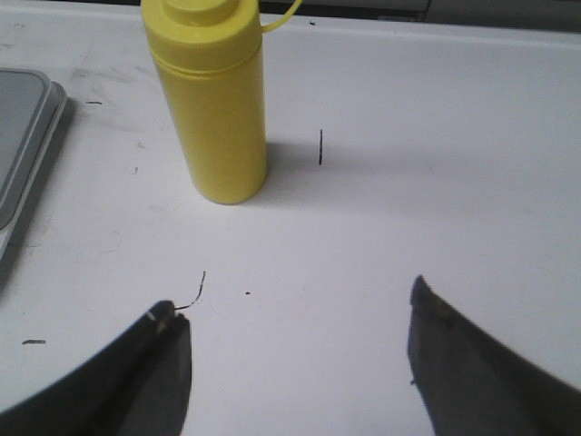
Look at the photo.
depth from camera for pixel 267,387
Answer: 12 inches
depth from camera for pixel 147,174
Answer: 15 inches
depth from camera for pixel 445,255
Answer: 14 inches
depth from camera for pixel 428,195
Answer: 15 inches
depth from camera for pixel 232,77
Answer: 10 inches
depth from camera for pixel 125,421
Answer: 3 inches
